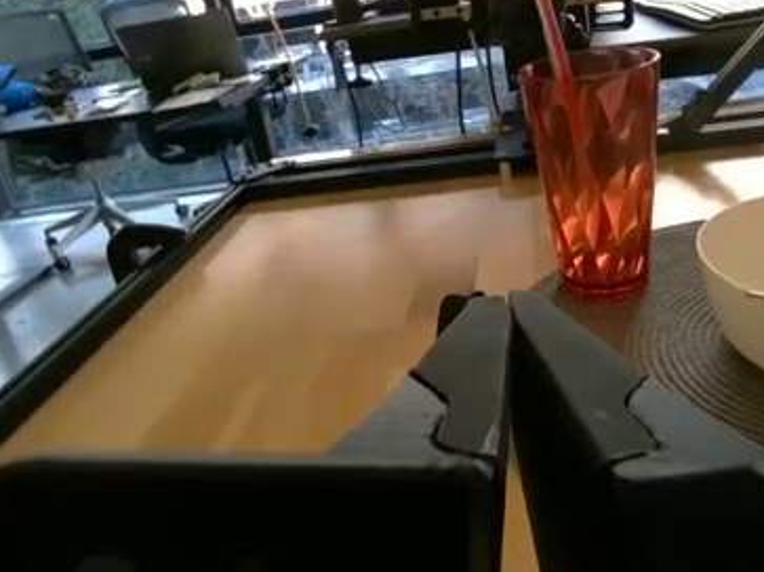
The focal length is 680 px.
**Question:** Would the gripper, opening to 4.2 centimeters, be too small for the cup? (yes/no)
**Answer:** Yes

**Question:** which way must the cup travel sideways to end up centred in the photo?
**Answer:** Left

